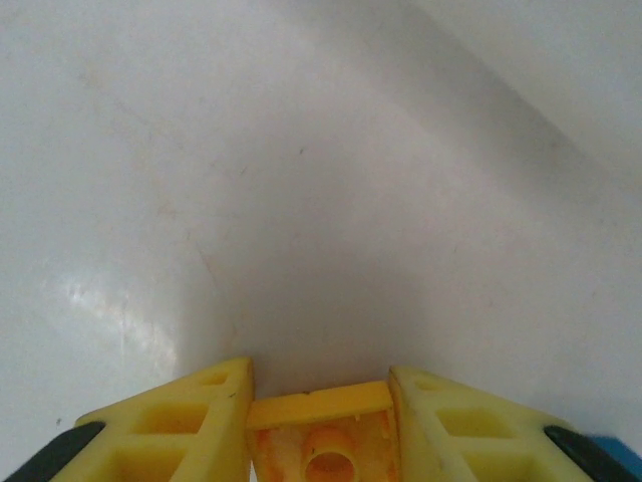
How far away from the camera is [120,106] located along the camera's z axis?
81 millimetres

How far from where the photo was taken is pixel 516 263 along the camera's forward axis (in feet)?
0.310

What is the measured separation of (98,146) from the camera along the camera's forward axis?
8.2cm

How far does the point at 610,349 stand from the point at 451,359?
0.042 metres

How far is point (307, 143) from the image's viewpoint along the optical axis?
86mm

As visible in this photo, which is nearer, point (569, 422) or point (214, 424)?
point (214, 424)

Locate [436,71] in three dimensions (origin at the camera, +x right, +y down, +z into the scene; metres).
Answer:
(0.025, -0.037, 0.085)

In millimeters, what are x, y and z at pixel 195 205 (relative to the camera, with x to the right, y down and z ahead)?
(-27, -8, 86)

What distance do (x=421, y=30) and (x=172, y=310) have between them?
8.3cm

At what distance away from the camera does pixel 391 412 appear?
3.20 inches

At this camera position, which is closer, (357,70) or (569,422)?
(357,70)

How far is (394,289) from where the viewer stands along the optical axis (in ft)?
0.307

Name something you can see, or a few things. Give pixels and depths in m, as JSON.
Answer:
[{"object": "yellow brick", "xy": [321, 442], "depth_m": 0.079}, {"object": "table", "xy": [301, 201], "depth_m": 0.088}]

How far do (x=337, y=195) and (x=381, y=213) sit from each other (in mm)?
11

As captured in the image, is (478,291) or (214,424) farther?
(478,291)

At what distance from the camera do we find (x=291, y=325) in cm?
9.3

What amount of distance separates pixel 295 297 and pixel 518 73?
7.0 centimetres

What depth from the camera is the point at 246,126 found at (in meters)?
0.084
